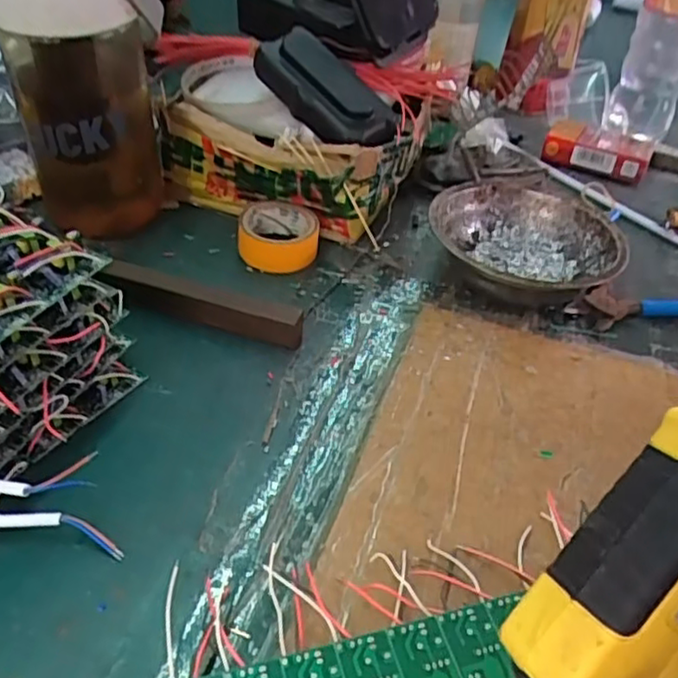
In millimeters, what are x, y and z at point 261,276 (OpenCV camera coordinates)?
(-52, -42, 448)

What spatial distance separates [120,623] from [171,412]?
11.1 centimetres

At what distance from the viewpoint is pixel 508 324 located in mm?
424

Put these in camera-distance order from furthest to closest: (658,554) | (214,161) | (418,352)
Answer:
1. (214,161)
2. (418,352)
3. (658,554)

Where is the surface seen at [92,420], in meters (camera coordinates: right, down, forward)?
(-0.125, 0.042, 0.341)

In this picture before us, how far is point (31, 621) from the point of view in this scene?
26.2cm

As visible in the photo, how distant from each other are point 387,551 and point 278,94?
0.32 metres

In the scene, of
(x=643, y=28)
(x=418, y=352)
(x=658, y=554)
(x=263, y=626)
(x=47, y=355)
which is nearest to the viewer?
(x=658, y=554)

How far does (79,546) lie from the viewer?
0.29 m

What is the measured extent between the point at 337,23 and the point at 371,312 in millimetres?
230

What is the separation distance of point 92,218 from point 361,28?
0.763 ft

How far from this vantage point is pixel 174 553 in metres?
0.29

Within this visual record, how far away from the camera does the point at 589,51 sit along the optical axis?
1.10m

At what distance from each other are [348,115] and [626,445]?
0.884 feet

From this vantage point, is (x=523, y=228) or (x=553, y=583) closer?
(x=553, y=583)

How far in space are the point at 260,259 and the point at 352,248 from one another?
0.07 metres

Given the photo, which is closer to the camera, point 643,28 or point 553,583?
point 553,583

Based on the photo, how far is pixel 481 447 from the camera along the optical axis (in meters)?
0.34

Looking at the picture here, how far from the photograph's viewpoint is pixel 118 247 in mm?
455

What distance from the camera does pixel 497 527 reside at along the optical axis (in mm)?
308

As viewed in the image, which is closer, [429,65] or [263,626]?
[263,626]

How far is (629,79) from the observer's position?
0.65 m

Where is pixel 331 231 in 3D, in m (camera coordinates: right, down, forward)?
(-0.005, -0.077, 0.480)
